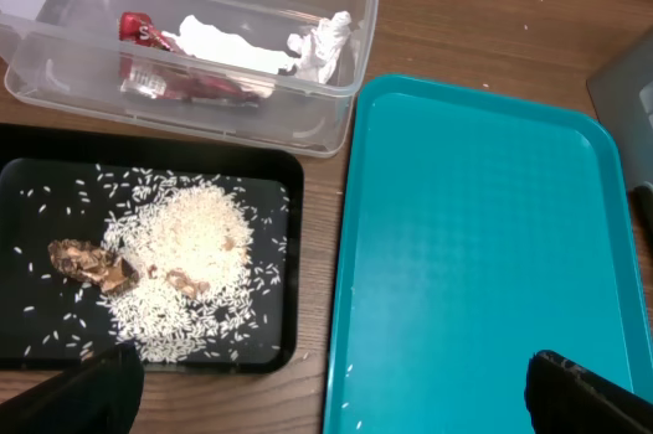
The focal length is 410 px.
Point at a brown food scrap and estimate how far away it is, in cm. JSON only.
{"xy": [82, 261], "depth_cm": 30.3}
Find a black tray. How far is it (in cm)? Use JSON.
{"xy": [10, 159], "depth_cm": 34.3}
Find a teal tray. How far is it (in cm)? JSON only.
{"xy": [488, 267], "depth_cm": 38.7}
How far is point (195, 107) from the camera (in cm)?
37.6
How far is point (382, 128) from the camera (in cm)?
42.4
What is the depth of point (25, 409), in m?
0.06
